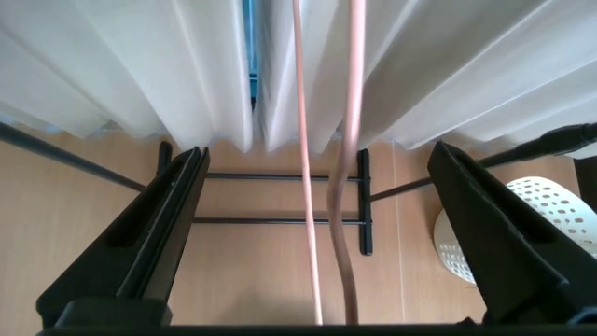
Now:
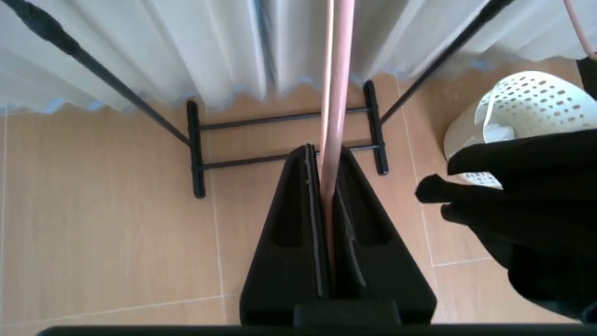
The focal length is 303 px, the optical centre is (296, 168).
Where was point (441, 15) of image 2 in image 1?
[453, 106]
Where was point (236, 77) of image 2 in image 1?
[219, 126]
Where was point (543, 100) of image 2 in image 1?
[544, 205]
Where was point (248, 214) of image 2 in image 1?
[209, 281]
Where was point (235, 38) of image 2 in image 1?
[222, 95]
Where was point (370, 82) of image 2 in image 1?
[366, 151]
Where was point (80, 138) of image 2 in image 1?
[28, 164]
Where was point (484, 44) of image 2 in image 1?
[492, 133]
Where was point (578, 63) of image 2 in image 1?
[576, 162]
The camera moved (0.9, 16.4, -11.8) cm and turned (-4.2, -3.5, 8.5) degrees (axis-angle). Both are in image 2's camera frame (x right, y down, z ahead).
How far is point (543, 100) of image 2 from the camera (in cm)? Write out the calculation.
Same point in image 1: (544, 205)
Lens distortion: small
Corrected for the turn = (544, 205) rotated by (4.2, 3.5, -8.5) degrees = (577, 144)
Parallax in y = 144 - 100 = 44 px
Pixels from centre = 144 - 168 = -24 px
Depth = (focal length × move down - pixels from centre × move ahead) / parallax = (303 × 16.4 - (-24) × (-11.8)) / 44 = (4969.2 - 283.2) / 44 = 4686 / 44 = 106.5 cm
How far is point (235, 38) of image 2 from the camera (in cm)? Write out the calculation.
Same point in image 1: (222, 95)
Lens distortion: small
Corrected for the turn = (222, 95) rotated by (4.2, 3.5, -8.5) degrees = (228, 83)
Parallax in y = 83 - 38 = 45 px
Pixels from centre = 83 - 168 = -85 px
Depth = (focal length × move down - pixels from centre × move ahead) / parallax = (303 × 16.4 - (-85) × (-11.8)) / 45 = (4969.2 - 1003) / 45 = 3966.2 / 45 = 88.1 cm
